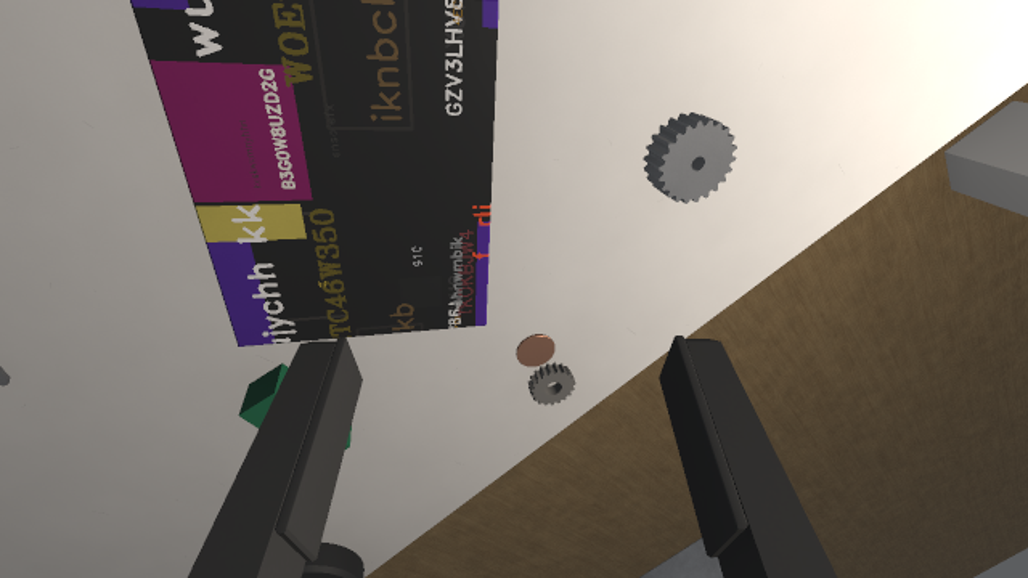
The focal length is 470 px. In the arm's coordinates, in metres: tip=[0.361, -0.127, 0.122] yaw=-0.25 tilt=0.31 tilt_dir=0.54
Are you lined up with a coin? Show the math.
Coin: at (535, 350)
Where the gripper would land: (454, 194)
Gap right in the image ≈ 0.047 m
Gap up in the image ≈ -0.123 m
Image right, in the arm's axes = (cos(yaw), sin(yaw)) = (cos(-0.25), sin(-0.25)) = (0.969, -0.247)
Image up, in the arm's axes = (-sin(yaw), cos(yaw)) = (0.247, 0.969)
Move = gap right × image right + gap up × image up = 0.047 × (0.969, -0.247) + (-0.123) × (0.247, 0.969) = (0.015, -0.131) m
New position = tip + move = (0.361, -0.127) + (0.015, -0.131) = (0.376, -0.258) m
Distance to move = √(0.015² + (-0.131)²) = 0.132 m
Lined up (within 0.02 m)? 0.132 ≥ 0.02, so no
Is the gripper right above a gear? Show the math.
Gear: at (688, 146)
Where the gripper would land: (454, 194)
Gap right in the image ≈ 0.116 m
Gap up in the image ≈ 0.003 m
Image right, in the arm's axes = (cos(yaw), sin(yaw)) = (cos(-0.25), sin(-0.25)) = (0.969, -0.247)
Image up, in the arm's axes = (-sin(yaw), cos(yaw)) = (0.247, 0.969)
Move = gap right × image right + gap up × image up = 0.116 × (0.969, -0.247) + 0.003 × (0.247, 0.969) = (0.113, -0.026) m
New position = tip + move = (0.361, -0.127) + (0.113, -0.026) = (0.474, -0.153) m
Distance to move = √(0.113² + (-0.026)²) = 0.116 m
Lined up (within 0.02 m)? 0.116 ≥ 0.02, so no
